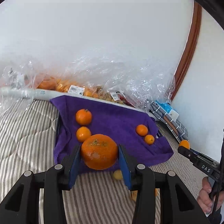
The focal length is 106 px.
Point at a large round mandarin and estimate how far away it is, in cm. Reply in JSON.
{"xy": [99, 151], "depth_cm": 10.1}
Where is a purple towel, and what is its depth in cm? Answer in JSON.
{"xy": [118, 120], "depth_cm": 33.8}
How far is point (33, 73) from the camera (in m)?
0.218
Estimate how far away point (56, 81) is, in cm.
36.8
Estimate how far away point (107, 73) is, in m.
0.426
